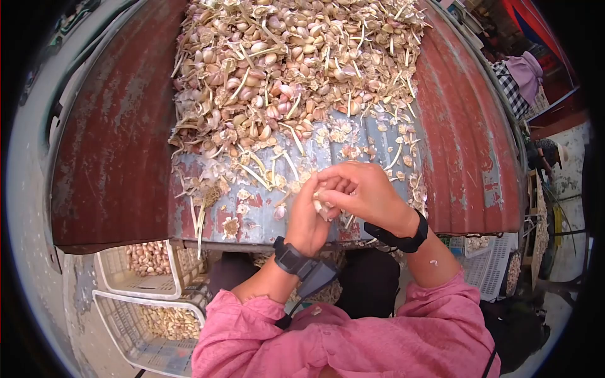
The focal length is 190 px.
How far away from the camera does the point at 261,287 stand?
0.830ft

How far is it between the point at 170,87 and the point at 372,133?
1.515 ft

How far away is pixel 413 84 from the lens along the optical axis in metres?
0.419

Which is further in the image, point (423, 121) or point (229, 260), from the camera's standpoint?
point (423, 121)

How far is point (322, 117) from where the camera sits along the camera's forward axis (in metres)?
0.404

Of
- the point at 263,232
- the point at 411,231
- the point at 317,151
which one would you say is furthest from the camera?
the point at 317,151

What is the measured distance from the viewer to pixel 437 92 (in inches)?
13.70

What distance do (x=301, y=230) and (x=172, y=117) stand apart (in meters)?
0.335

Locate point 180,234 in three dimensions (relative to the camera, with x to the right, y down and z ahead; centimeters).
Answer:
(-23.6, 8.8, 31.3)

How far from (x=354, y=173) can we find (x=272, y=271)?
0.584ft

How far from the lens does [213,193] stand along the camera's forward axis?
12.68 inches

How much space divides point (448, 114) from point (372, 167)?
1.011 feet

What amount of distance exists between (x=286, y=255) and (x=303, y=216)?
0.059 meters

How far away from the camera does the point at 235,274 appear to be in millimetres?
316

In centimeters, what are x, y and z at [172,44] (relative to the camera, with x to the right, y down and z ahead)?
(-25.3, -28.1, 23.1)

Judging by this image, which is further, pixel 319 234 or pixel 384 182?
pixel 319 234

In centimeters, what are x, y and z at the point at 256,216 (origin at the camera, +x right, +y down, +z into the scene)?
(-8.4, 5.1, 34.4)

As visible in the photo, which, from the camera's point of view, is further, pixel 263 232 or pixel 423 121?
pixel 423 121

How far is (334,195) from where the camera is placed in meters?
0.248

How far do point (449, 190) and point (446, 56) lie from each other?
1.073 ft

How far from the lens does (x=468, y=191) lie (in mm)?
283

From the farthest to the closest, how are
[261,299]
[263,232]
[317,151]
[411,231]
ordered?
[317,151] → [263,232] → [261,299] → [411,231]

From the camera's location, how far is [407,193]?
0.412m
